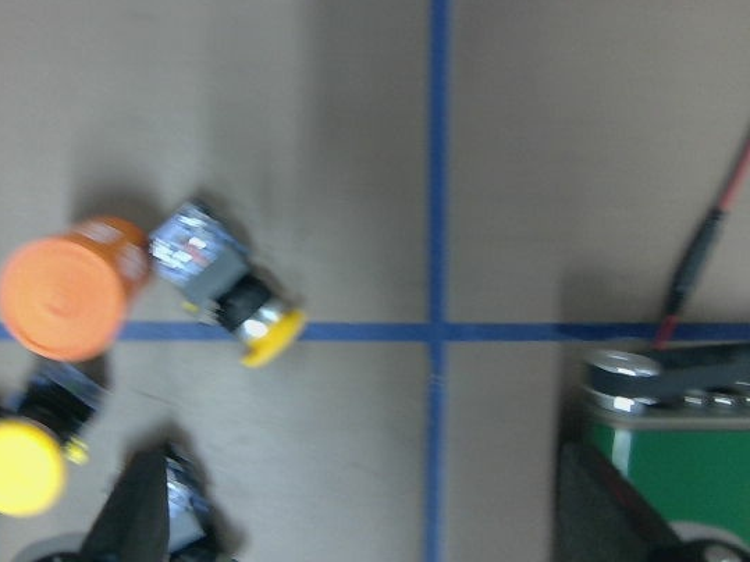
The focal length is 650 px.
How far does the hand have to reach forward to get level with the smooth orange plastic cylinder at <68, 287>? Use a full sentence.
Depth-wise, along the approach, the smooth orange plastic cylinder at <68, 287> lies in front of the fingers by 9.0 centimeters.
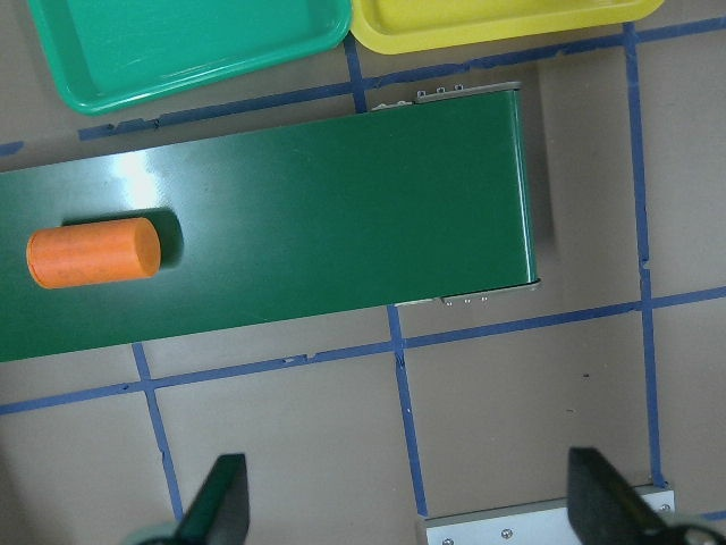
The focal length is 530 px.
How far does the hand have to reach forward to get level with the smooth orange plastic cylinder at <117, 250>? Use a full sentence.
Depth-wise, along the approach, the smooth orange plastic cylinder at <117, 250> lies in front of the fingers by 22.8 centimeters.
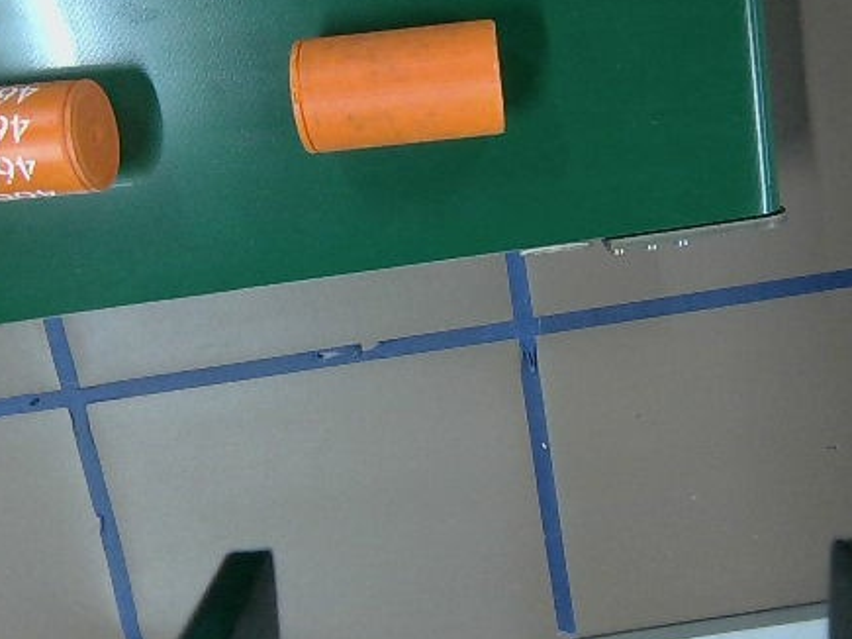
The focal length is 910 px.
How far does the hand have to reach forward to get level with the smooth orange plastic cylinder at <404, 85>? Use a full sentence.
Depth-wise, along the approach, the smooth orange plastic cylinder at <404, 85> lies in front of the fingers by 20.5 centimeters.
